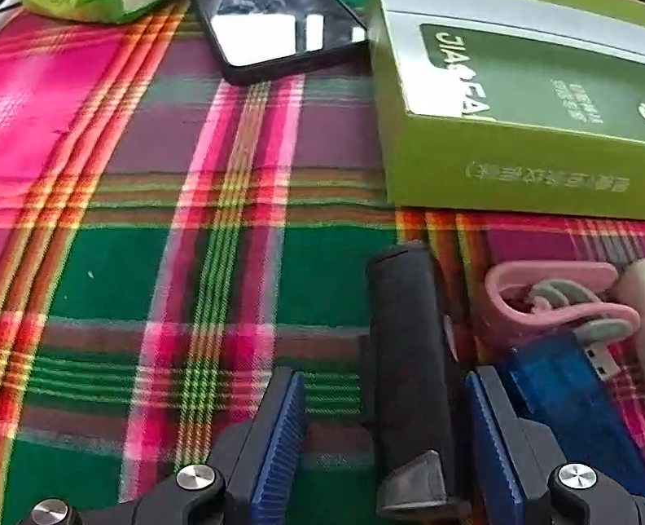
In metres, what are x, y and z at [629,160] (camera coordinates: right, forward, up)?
(0.096, 0.134, 0.032)

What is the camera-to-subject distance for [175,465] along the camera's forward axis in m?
0.118

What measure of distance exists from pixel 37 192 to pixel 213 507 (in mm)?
154

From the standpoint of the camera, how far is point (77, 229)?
0.165 m

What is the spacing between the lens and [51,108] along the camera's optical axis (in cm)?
21.0

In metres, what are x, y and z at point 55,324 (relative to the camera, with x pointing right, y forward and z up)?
(-0.085, 0.142, -0.019)

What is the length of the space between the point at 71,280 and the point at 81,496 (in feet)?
0.232

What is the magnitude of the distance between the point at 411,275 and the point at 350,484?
0.178 feet

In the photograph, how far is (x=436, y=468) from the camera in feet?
0.312

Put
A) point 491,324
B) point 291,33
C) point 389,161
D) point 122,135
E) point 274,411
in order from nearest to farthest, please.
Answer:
point 274,411 < point 491,324 < point 389,161 < point 122,135 < point 291,33

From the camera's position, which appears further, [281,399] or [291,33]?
[291,33]

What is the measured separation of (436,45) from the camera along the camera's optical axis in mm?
219

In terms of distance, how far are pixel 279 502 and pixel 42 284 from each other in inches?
4.44

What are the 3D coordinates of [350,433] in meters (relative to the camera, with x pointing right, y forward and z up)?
(0.007, 0.123, -0.044)

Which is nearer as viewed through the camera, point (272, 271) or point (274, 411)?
point (274, 411)

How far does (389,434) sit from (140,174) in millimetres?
133

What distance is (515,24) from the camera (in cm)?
23.7

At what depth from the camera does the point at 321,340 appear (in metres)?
0.140

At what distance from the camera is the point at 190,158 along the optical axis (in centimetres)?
18.5

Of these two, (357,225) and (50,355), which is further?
(357,225)

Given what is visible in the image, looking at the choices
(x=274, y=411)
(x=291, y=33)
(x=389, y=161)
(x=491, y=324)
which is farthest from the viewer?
(x=291, y=33)

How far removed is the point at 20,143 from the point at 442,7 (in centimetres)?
21.9

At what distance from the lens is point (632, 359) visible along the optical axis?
131 mm
